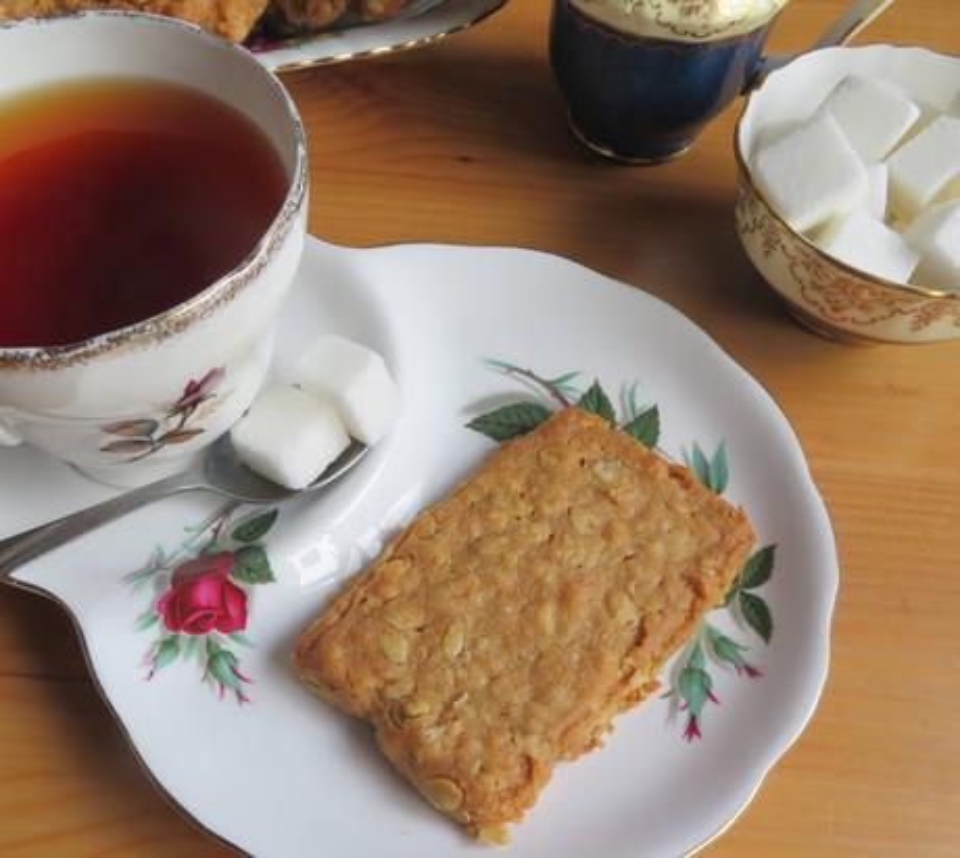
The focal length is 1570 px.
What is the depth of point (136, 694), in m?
0.26
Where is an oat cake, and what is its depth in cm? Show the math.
Position in the image: (524, 612)
Endpoints: (378, 742), (691, 474)
Apparent span = sqrt((691 - 378)^2 + (742 - 474)^2) = 412 px
Physical span ≈ 7.0 cm
Depth = focal length * physical span / apparent span = 1570 * 7.0 / 412 = 26.7 cm
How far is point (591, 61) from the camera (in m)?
0.33
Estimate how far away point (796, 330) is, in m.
0.33
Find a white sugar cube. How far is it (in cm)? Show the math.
Position in the image: (810, 174)
Endpoints: (775, 207), (848, 143)
Apparent span = sqrt((848 - 775)^2 + (207 - 143)^2) = 97 px
Physical span ≈ 1.9 cm
Depth = focal length * physical span / apparent span = 1570 * 1.9 / 97 = 30.8 cm
